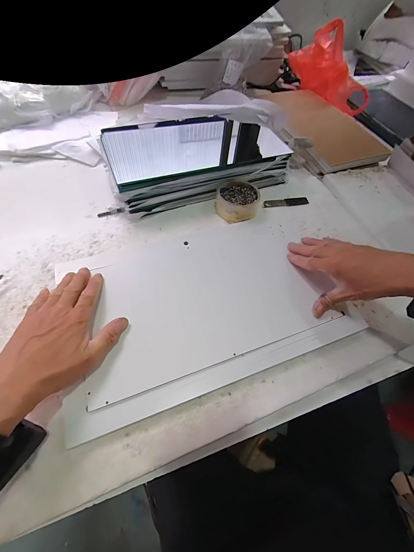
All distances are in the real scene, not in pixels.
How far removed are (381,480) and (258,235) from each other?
43.3cm

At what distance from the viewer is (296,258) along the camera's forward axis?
1.370ft

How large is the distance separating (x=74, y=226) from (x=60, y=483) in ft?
1.261

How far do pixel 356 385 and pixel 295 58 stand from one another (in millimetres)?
1025

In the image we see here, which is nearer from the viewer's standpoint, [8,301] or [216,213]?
[8,301]

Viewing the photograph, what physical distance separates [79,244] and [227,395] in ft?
1.135

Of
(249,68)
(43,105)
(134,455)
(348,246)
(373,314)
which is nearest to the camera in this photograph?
(134,455)

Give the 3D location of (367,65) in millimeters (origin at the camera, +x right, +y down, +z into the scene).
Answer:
(742, -973, 1125)

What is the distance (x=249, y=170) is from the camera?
50.5 centimetres

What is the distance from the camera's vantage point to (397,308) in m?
0.399

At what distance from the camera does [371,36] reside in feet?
3.449

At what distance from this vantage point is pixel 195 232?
46.7cm

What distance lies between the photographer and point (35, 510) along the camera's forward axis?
0.804 feet

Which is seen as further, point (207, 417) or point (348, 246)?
point (348, 246)

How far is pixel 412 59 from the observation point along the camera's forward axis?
0.955 meters

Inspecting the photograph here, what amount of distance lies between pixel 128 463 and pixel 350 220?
572mm

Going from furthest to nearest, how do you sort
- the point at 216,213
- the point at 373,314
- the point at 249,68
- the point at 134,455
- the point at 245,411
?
the point at 249,68 → the point at 216,213 → the point at 373,314 → the point at 245,411 → the point at 134,455

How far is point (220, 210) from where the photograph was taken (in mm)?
486

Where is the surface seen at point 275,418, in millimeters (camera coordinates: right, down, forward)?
(90, 188, 320)

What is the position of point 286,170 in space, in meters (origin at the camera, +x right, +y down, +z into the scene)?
(0.176, -0.235, 0.540)

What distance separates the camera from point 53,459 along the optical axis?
26.2 cm
